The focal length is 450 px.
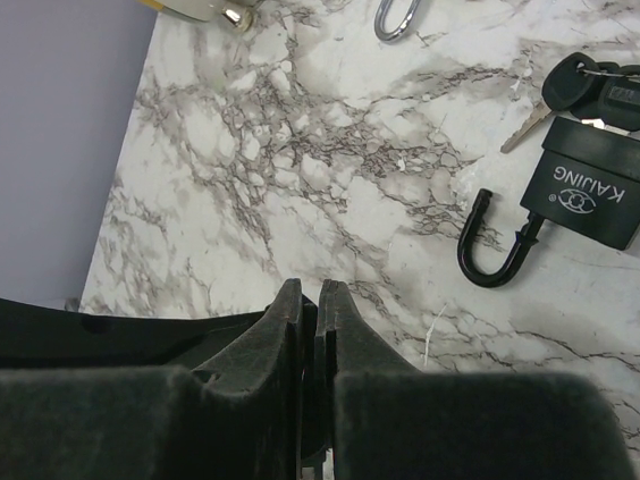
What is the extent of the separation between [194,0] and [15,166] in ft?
1.242

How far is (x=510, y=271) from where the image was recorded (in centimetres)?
23.7

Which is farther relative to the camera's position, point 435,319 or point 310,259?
point 310,259

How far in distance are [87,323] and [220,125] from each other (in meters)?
0.359

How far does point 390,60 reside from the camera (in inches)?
12.52

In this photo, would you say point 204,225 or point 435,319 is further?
point 204,225

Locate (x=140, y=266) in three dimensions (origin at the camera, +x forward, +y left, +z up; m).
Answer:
(0.565, 0.224, -0.032)

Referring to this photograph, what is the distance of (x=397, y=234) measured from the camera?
0.994 feet

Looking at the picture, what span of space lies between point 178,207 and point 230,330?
37.1 centimetres

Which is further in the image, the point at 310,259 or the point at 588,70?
the point at 310,259

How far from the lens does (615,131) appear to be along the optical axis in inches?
8.07

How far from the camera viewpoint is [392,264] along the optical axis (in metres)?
0.305

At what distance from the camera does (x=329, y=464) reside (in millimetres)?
62

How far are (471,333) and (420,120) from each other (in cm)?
14.2

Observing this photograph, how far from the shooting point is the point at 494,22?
0.872 feet

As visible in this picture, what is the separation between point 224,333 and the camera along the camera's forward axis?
0.167 meters

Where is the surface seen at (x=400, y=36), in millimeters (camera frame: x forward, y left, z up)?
(314, -57, 145)
